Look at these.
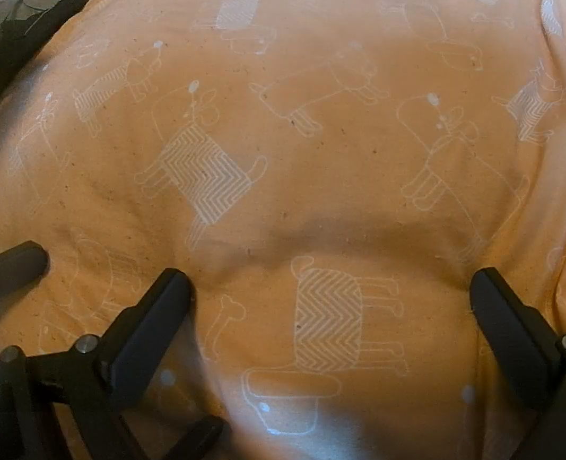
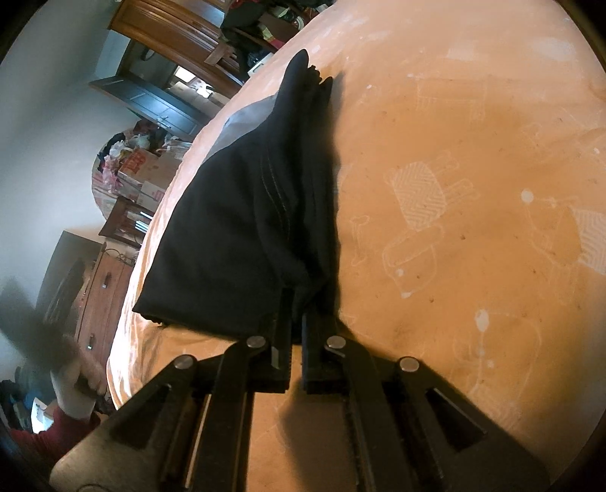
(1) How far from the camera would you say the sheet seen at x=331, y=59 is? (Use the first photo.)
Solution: Approximately 0.138m.
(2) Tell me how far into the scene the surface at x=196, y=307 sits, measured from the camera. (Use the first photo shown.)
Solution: I'd estimate 0.114m.
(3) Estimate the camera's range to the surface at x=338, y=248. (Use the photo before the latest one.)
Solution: It's about 0.111m away.
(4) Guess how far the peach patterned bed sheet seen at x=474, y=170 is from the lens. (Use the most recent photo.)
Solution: Maybe 0.075m.
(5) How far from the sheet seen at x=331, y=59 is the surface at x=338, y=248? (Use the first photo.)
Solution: My estimate is 0.090m.
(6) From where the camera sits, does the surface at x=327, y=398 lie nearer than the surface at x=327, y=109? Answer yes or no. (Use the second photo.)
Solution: Yes
